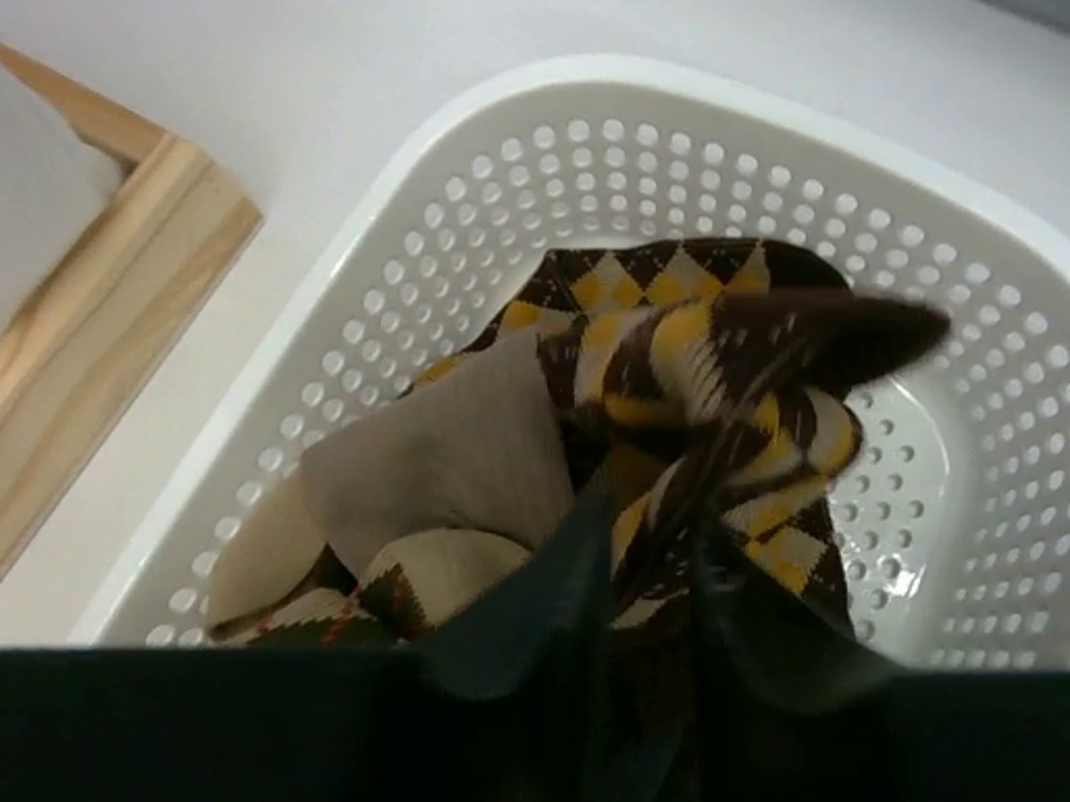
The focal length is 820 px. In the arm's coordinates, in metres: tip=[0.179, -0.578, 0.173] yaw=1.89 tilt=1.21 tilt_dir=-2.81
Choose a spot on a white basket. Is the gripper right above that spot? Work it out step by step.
White basket: pixel (994, 511)
Spot straight below the gripper: (659, 603)
Error right in the picture ≈ 0.114 m
Error up in the picture ≈ 0.027 m
Picture right, in the arm's axes = (cos(yaw), sin(yaw)) = (cos(1.89), sin(1.89)) = (-0.314, 0.949)
Picture up, in the arm's axes = (-sin(yaw), cos(yaw)) = (-0.949, -0.314)
Move = error right × picture right + error up × picture up = 0.114 × (-0.314, 0.949) + 0.027 × (-0.949, -0.314) = (-0.061, 0.100) m
Target = tip + move = (0.179, -0.578) + (-0.061, 0.100) = (0.118, -0.478) m
Length of the move = √((-0.061)² + 0.100²) = 0.117 m
Lined up (within 0.02 m)? 0.117 ≥ 0.02, so no
